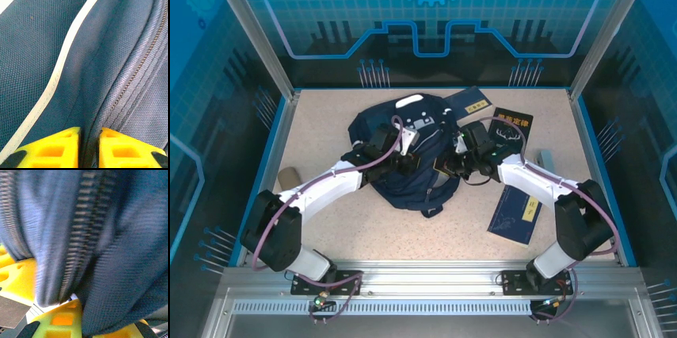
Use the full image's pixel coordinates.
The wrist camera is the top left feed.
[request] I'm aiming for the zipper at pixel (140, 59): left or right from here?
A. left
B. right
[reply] B
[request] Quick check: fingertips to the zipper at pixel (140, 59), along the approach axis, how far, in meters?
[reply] 0.010 m
